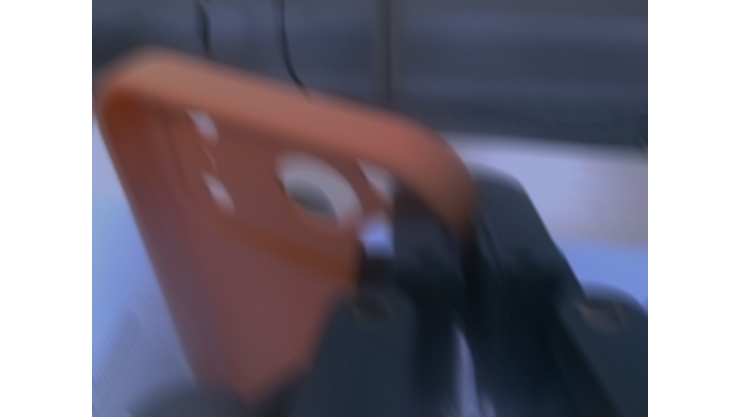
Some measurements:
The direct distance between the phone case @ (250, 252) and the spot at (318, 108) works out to 5.5 centimeters.
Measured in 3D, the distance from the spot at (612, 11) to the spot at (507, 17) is 24.5 centimeters.
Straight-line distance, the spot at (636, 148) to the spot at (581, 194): 122.9 centimeters.
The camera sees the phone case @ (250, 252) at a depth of 13.6 centimeters.
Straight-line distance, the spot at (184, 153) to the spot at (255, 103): 2.8 centimeters.
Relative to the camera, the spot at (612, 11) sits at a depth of 129.6 centimeters.
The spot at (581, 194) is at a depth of 33.7 centimeters.
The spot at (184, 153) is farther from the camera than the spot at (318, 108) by 2.1 centimeters.
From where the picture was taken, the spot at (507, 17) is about 134.3 centimeters away.
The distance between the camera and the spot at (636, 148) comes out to 142.3 centimeters.
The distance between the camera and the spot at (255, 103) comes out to 9.1 centimeters.
